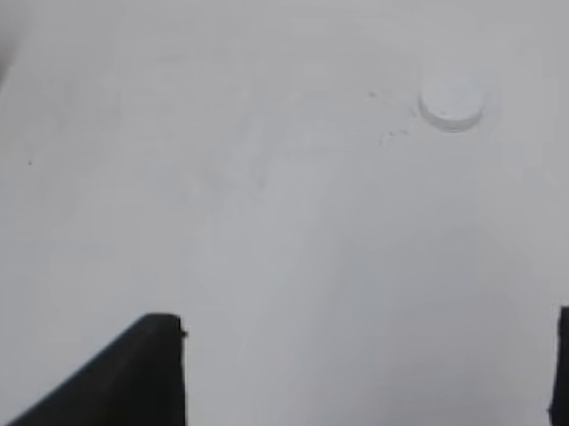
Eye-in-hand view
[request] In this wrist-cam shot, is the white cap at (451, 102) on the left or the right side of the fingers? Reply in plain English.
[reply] In this image, the white cap at (451, 102) sits on the gripper's right.
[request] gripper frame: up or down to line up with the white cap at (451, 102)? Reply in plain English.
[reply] For pointing at the white cap at (451, 102), the required vertical shift in the tool frame is down.
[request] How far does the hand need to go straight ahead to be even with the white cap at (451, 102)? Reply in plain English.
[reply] In the gripper's forward direction, the gap from the tips to the white cap at (451, 102) measures 0.361 m.
